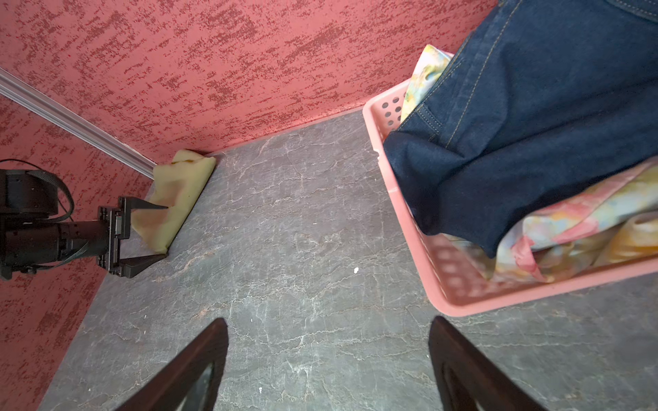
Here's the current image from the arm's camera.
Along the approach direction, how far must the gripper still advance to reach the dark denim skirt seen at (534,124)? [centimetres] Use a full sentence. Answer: Ignoring sideways offset, the dark denim skirt seen at (534,124) is ahead of the fingertips along the tool axis by 18 cm.
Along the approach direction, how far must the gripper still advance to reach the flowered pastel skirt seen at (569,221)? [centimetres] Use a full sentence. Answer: Ignoring sideways offset, the flowered pastel skirt seen at (569,221) is ahead of the fingertips along the tool axis by 9 cm.
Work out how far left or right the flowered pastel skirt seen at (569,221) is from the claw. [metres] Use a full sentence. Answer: Centering the tool tip on the flowered pastel skirt seen at (569,221) calls for a sideways translation of 0.18 m right.
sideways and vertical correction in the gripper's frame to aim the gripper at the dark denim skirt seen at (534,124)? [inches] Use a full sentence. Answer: To line the gripper up with the dark denim skirt seen at (534,124) in its own frame, it should move 8 in right and 2 in up.
